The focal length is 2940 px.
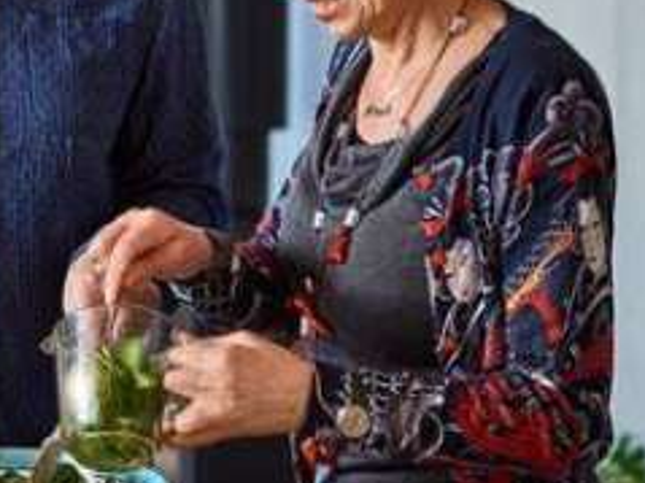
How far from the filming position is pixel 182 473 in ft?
18.2

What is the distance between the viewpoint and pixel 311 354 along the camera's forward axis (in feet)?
8.74

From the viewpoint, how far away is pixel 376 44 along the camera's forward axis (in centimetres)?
274

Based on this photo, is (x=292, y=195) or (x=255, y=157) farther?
(x=255, y=157)

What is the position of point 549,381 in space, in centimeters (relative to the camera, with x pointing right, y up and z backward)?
(18, -11, -241)

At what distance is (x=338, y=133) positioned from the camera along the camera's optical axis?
109 inches

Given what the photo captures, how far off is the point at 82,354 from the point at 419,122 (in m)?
0.45

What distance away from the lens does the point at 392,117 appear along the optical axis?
2.69 metres

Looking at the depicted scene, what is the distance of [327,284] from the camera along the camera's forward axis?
268 cm

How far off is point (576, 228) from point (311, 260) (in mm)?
339

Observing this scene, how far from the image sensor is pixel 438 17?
2672 millimetres

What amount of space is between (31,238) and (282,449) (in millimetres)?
2658

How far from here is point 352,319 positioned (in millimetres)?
2642

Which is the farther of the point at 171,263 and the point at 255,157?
the point at 255,157

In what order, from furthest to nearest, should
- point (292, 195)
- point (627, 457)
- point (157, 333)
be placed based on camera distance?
point (627, 457) > point (292, 195) > point (157, 333)

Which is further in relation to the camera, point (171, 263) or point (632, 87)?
point (632, 87)

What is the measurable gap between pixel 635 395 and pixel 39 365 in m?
2.77

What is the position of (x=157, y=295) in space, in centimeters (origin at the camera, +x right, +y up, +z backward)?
(-16, -5, -280)

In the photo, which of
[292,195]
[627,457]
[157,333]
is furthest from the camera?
[627,457]

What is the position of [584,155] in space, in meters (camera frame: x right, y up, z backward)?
(0.22, 0.07, -2.51)

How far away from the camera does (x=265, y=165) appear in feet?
18.8

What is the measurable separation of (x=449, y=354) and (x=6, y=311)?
609mm

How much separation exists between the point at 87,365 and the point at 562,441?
1.30 ft
